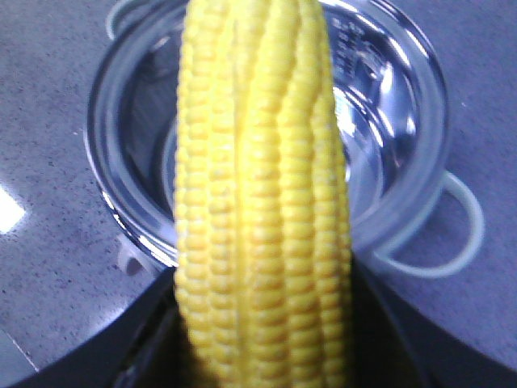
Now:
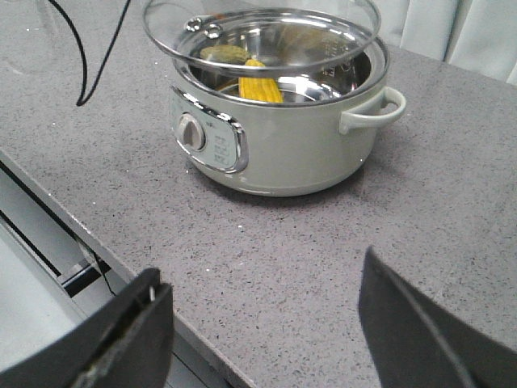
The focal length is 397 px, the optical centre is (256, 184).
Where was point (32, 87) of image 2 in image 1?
out of view
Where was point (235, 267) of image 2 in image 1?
out of view
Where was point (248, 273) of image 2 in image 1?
out of view
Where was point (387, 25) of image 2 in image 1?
out of view
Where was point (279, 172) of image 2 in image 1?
hidden
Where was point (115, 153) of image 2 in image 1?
[54, 218]
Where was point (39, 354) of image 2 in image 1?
on the gripper
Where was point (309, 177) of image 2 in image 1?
hidden
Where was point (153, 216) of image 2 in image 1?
hidden
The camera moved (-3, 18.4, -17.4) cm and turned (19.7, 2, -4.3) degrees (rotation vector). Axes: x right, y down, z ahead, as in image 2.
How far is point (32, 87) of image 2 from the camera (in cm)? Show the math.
Match in image 1: out of view, so can't triangulate
Depth by eye ≈ 63.5 cm
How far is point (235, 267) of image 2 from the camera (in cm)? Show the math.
Match in image 1: out of view, so can't triangulate
Depth by eye ≈ 39.2 cm
